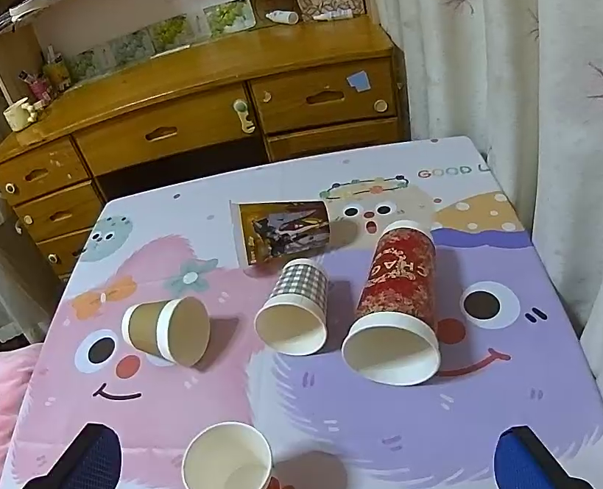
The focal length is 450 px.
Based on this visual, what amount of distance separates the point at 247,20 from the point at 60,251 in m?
1.04

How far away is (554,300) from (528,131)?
234mm

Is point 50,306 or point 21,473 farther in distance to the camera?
point 50,306

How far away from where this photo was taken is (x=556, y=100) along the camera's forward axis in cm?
37.7

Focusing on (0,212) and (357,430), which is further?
(0,212)

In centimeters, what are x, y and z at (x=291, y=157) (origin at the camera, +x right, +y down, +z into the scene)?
(-2.8, -23.5, 120.6)

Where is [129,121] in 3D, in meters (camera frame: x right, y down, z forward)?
(-0.459, -0.342, 1.133)

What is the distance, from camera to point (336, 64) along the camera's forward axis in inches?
41.33

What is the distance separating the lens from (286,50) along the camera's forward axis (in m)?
1.16

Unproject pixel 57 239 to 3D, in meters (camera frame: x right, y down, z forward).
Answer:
(-0.820, -0.039, 1.367)

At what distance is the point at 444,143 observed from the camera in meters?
0.76

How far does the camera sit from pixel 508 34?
48.3 cm

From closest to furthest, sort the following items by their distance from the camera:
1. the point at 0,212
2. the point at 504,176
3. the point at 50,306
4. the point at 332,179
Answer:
the point at 504,176
the point at 332,179
the point at 0,212
the point at 50,306

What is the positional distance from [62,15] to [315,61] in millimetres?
1104

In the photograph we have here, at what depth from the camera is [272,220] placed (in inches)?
21.87

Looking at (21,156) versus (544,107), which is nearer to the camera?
(544,107)

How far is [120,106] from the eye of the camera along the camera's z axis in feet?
3.68

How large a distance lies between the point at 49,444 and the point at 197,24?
1482 millimetres

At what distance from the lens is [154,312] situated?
479 mm

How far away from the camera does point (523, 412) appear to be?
37.2cm

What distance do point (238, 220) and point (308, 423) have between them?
0.26 m

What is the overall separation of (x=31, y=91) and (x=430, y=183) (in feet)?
4.84

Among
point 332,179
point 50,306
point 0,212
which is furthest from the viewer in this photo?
point 50,306
